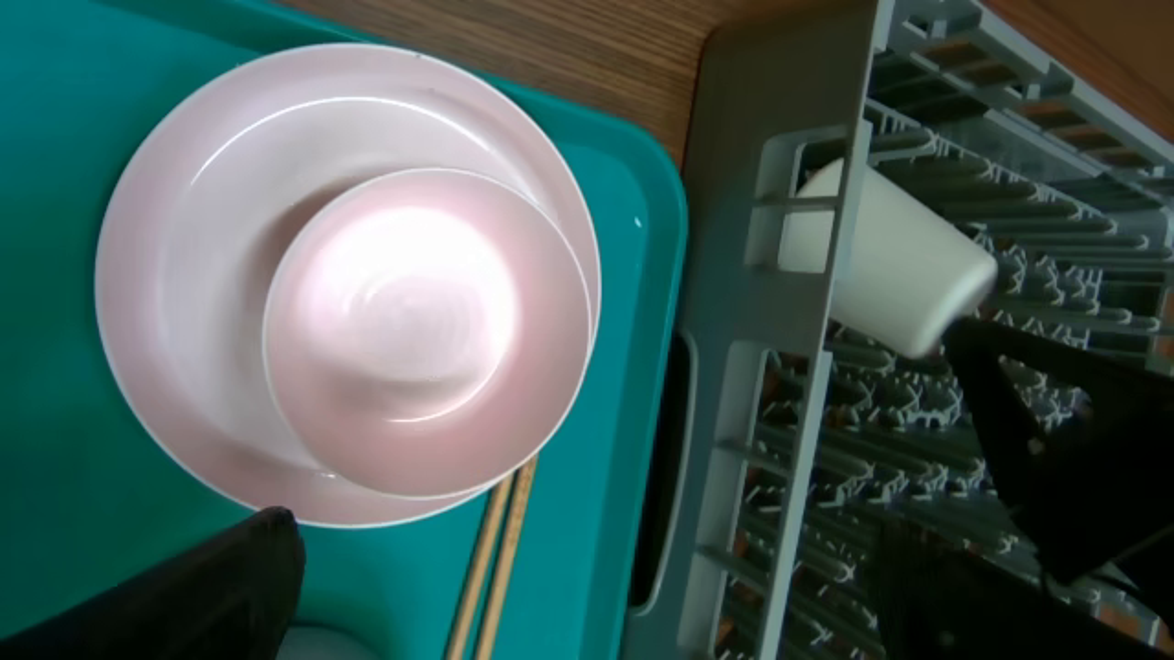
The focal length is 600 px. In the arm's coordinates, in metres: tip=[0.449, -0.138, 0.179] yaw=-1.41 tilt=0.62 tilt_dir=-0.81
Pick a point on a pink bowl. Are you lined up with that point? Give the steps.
Pink bowl: at (430, 338)
Going straight down, the gripper lands at: (372, 367)
Gap right in the image ≈ 0.024 m
Gap up in the image ≈ 0.010 m
Image right, in the arm's axes = (cos(yaw), sin(yaw)) = (cos(-1.41), sin(-1.41)) = (0.160, -0.987)
Image up, in the arm's axes = (-sin(yaw), cos(yaw)) = (0.987, 0.160)
Move = gap right × image right + gap up × image up = 0.024 × (0.160, -0.987) + 0.010 × (0.987, 0.160) = (0.014, -0.022) m
Target = tip + move = (0.449, -0.138) + (0.014, -0.022) = (0.463, -0.160) m
Length of the move = √(0.014² + (-0.022)²) = 0.026 m
Lined up (within 0.02 m)? 0.026 ≥ 0.02, so no
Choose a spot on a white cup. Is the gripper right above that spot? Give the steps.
White cup: at (919, 281)
Going straight down, the gripper lands at: (372, 367)
Gap right in the image ≈ 0.211 m
Gap up in the image ≈ 0.037 m
Image right, in the arm's axes = (cos(yaw), sin(yaw)) = (cos(-1.41), sin(-1.41)) = (0.160, -0.987)
Image up, in the arm's axes = (-sin(yaw), cos(yaw)) = (0.987, 0.160)
Move = gap right × image right + gap up × image up = 0.211 × (0.160, -0.987) + 0.037 × (0.987, 0.160) = (0.070, -0.202) m
Target = tip + move = (0.449, -0.138) + (0.070, -0.202) = (0.519, -0.340) m
Length of the move = √(0.070² + (-0.202)²) = 0.214 m
Lined up (within 0.02 m)? 0.214 ≥ 0.02, so no
